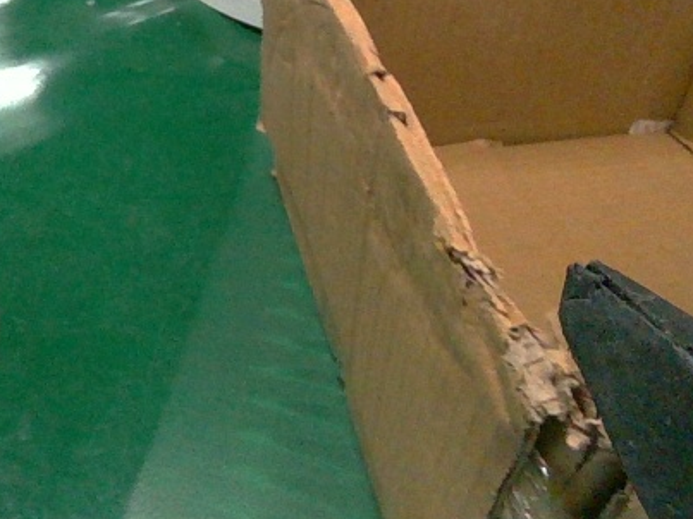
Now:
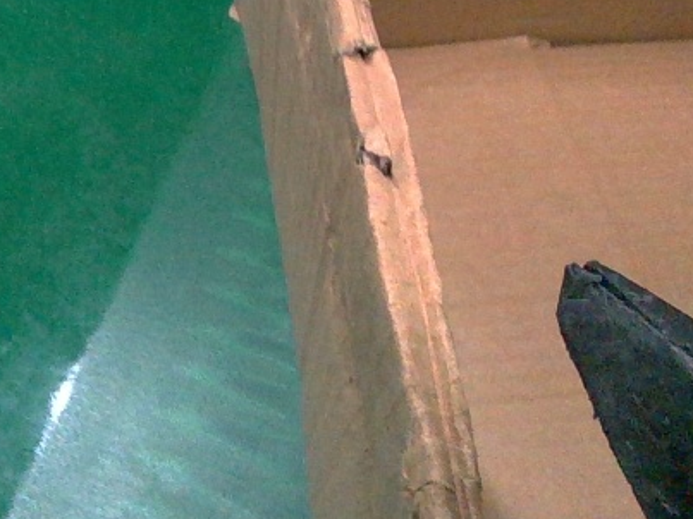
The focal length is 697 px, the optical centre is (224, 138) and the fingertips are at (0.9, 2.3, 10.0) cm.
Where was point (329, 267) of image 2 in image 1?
[371, 224]
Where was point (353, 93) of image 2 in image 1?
[378, 90]
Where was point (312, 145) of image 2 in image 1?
[349, 153]
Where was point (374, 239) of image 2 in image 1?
[405, 152]
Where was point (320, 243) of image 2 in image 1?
[362, 214]
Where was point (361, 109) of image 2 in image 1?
[384, 96]
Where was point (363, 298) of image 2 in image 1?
[406, 198]
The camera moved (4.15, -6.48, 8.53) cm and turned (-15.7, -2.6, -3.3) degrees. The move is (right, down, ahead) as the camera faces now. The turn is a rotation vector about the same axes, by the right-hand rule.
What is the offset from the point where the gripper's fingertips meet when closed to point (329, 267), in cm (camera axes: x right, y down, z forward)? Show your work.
Same point in image 1: (371, 224)
Lens distortion: small
Corrected for the turn = (371, 224) rotated by (15.7, 2.6, 3.3) degrees = (405, 41)
Disparity in y = 41 - 267 = -226 px
Pixels from centre = 41 - 138 = -97 px
Depth = (focal length × move down - pixels from centre × move ahead) / disparity = (697 × (-6.48) - (-97) × 8.53) / (-226) = (-4516.56 - (-827.41)) / (-226) = -3689.15 / (-226) = 16.3 cm
Right of the camera = (x - centre x) × depth / focal length = (329 - 224) × 16.3 / 697 = 2.5 cm
Down from the camera = (y - centre y) × depth / focal length = (267 - 138) × 16.3 / 697 = 3.0 cm
From the fingertips = (right, down, depth) - fingertips = (2.5, 3.0, 16.3) - (0.9, 2.3, 10.0) = (1.6, 0.7, 6.3) cm
Would the fingertips close on that exact spot? no
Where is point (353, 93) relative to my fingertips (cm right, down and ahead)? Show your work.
Same point in image 1: (378, 90)
Lens distortion: small
Corrected for the turn = (378, 90) rotated by (15.7, 2.6, 3.3) degrees = (430, -102)
Disparity in y = -102 - 93 = -195 px
Pixels from centre = -102 - 138 = -240 px
Depth = (focal length × move down - pixels from centre × move ahead) / disparity = (697 × (-6.48) - (-240) × 8.53) / (-195) = (-4516.56 - (-2047.2)) / (-195) = -2469.36 / (-195) = 12.7 cm
Right of the camera = (x - centre x) × depth / focal length = (353 - 224) × 12.7 / 697 = 2.4 cm
Down from the camera = (y - centre y) × depth / focal length = (93 - 138) × 12.7 / 697 = -0.8 cm
From the fingertips = (right, down, depth) - fingertips = (2.4, -0.8, 12.7) - (0.9, 2.3, 10.0) = (1.5, -3.1, 2.7) cm
Would the fingertips close on that exact spot? no
